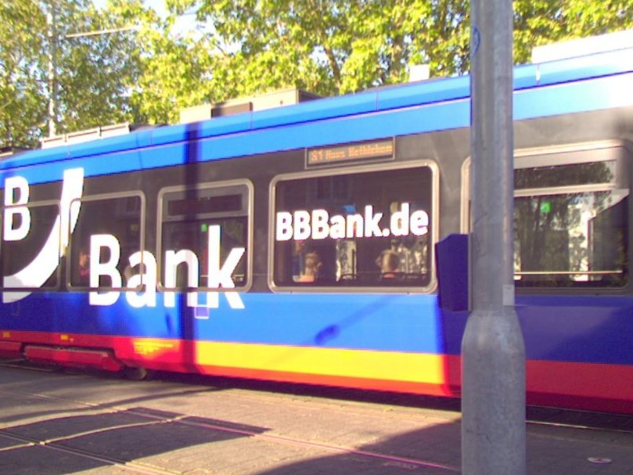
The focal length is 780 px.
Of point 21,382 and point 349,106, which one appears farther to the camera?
point 21,382

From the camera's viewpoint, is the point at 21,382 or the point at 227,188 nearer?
the point at 227,188

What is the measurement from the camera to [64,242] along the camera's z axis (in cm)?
1060

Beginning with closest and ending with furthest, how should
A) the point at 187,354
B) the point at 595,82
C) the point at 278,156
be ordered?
the point at 595,82 < the point at 278,156 < the point at 187,354

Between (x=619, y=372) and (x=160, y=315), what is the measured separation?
5386 mm

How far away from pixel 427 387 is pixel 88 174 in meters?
5.58

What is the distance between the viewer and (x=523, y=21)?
1939 millimetres

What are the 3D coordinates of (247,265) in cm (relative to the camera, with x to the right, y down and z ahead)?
(-79, 32, 889)

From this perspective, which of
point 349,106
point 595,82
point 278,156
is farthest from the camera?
point 278,156

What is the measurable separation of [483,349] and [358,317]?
134 centimetres

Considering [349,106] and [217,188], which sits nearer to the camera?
[349,106]

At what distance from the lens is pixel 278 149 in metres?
8.67

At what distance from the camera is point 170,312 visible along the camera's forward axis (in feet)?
31.1

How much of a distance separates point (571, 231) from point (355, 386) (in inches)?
127

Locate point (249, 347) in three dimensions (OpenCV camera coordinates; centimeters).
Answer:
(-77, 122, 877)

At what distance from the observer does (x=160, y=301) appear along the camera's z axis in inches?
377

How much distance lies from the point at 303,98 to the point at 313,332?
2.68 meters

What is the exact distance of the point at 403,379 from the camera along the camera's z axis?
769 centimetres

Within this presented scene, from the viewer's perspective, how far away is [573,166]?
302 inches

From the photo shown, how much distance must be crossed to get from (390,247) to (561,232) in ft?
8.26

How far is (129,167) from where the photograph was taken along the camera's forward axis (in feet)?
33.1

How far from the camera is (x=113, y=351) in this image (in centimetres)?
1041

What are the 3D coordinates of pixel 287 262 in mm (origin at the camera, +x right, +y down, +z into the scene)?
(-322, 264, 8482)
